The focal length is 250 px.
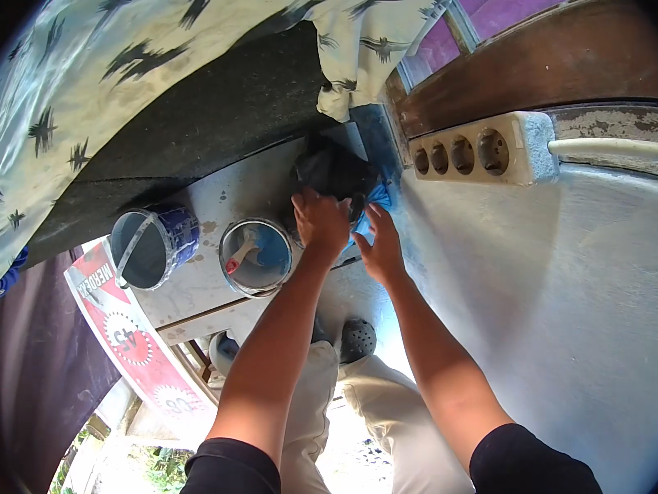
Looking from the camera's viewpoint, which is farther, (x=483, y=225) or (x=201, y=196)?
(x=201, y=196)

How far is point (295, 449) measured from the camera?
31.2 cm

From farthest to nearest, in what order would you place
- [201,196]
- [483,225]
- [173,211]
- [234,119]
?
[201,196] > [173,211] > [234,119] > [483,225]

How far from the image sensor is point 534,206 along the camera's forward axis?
16.7 cm

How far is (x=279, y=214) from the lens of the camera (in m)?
0.656

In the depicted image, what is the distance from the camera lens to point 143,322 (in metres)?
0.675

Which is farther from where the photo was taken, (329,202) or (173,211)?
(173,211)

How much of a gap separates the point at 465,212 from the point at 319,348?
1.705ft

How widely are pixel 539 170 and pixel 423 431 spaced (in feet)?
1.360

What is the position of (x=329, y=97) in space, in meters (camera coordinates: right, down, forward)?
(-0.001, -0.198, 0.293)

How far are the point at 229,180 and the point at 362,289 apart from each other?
0.480 metres

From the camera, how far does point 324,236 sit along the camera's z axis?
15.72 inches

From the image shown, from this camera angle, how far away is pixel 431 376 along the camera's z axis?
0.303 meters

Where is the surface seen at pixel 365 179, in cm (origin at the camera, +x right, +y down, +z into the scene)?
(7.9, -14.7, 53.6)

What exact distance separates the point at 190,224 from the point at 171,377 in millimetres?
636

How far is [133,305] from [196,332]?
0.257 m

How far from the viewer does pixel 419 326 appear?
35.5 cm

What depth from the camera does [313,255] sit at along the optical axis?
38.5 cm

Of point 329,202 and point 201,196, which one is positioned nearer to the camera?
point 329,202

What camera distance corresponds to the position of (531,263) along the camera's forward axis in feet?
0.630

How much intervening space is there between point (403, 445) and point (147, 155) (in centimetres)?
60.0

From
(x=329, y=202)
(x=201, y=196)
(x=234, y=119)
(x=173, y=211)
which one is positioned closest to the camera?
(x=234, y=119)

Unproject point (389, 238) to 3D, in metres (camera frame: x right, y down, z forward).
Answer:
(0.110, -0.015, 0.448)
